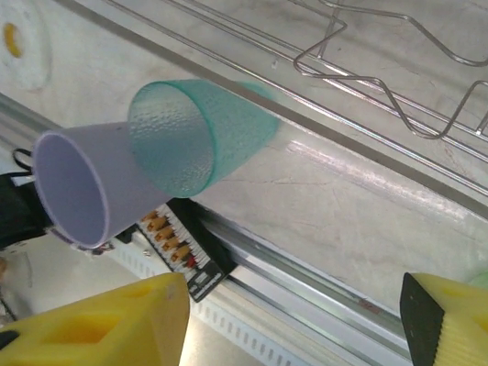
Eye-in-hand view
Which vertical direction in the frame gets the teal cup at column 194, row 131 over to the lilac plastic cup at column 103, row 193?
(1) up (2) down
2
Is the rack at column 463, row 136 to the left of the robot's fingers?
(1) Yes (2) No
2
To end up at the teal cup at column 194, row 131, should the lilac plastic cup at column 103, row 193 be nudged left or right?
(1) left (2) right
2
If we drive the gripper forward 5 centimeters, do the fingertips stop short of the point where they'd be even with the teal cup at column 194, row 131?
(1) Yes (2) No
1
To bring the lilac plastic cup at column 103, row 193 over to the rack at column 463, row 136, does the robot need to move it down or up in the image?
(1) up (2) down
1
